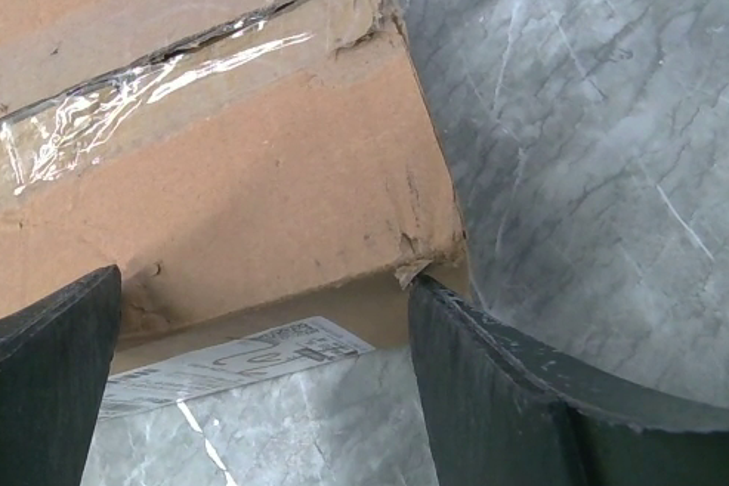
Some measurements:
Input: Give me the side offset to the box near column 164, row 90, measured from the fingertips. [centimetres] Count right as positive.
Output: -3.0
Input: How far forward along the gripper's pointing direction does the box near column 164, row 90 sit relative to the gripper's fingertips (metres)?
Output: 0.053
